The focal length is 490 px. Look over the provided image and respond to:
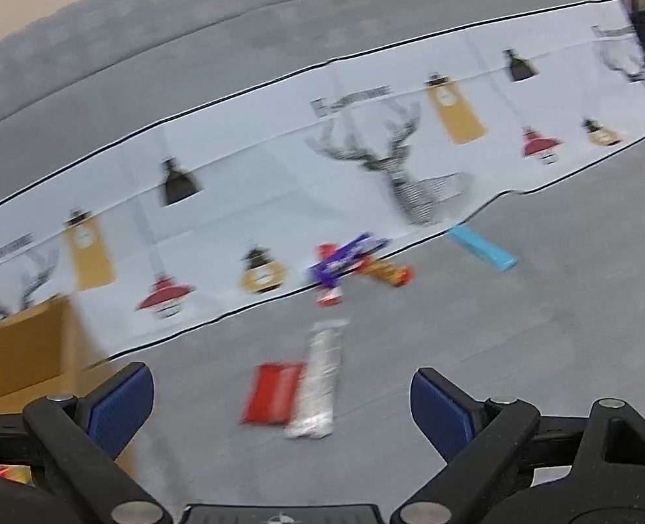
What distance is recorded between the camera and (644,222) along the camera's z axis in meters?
0.55

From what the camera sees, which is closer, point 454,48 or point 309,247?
point 309,247

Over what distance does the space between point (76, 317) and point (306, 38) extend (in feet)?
1.76

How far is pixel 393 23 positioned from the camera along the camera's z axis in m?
0.74

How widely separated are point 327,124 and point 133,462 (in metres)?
0.53

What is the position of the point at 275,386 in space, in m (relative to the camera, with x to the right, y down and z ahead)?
(-0.048, 0.130, 0.500)

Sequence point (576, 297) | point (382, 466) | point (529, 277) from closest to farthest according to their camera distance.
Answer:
point (382, 466), point (576, 297), point (529, 277)

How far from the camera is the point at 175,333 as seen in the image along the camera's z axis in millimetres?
610

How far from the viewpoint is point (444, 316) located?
0.53 meters

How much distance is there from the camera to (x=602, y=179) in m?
0.65

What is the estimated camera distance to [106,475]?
6.4 centimetres

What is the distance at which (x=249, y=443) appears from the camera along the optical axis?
17.77 inches

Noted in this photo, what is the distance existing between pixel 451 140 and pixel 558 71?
0.938ft

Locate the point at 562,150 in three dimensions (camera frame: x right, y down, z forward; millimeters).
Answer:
(384, -174, 704)

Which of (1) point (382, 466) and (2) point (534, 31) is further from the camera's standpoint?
(2) point (534, 31)

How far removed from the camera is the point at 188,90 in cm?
69.7

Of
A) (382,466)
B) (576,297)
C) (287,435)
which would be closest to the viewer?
(382,466)

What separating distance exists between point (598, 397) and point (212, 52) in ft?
2.26

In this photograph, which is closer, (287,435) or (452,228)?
(287,435)

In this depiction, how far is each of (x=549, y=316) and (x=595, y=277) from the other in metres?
0.09

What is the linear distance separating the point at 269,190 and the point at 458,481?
2.122ft

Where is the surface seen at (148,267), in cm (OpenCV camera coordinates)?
(-24.9, 0.8, 67.4)

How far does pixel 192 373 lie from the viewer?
55.0cm
